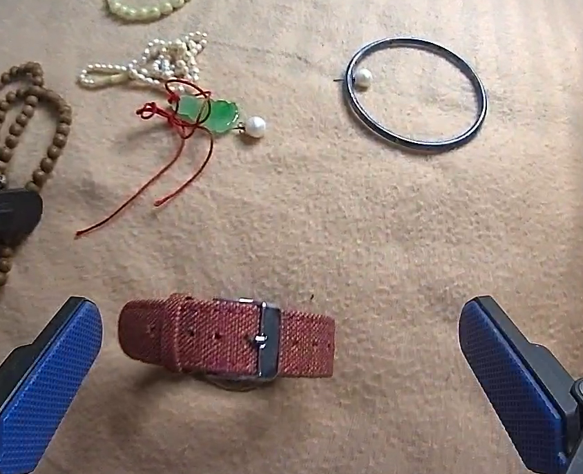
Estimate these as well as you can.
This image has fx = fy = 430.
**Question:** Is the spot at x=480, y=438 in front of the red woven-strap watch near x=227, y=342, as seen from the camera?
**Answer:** no

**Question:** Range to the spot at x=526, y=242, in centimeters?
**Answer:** About 16.0 centimeters.

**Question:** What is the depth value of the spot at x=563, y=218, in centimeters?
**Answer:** I'd say 16.4 centimeters.

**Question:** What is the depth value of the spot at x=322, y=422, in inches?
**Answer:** About 5.5 inches from the camera.

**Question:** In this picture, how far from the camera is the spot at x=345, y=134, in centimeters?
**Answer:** About 17.9 centimeters.

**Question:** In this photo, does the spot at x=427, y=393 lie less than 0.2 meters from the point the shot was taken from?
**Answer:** yes

